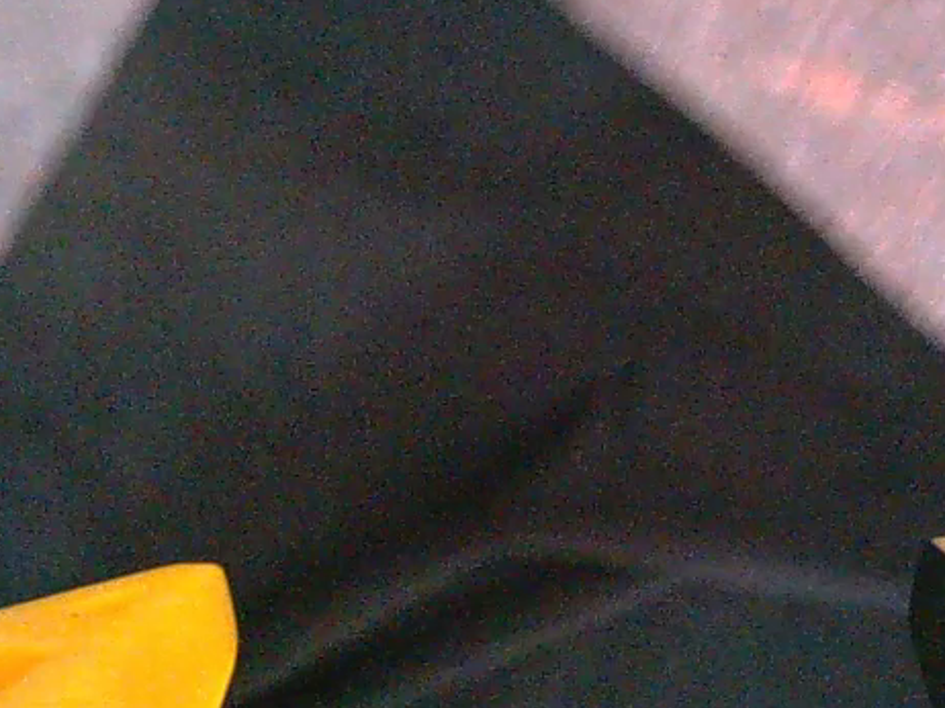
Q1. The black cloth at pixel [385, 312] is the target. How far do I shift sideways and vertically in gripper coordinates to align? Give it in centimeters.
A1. 4.6 to the left; 2.1 down

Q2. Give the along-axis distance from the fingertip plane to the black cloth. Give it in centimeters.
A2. 10.7

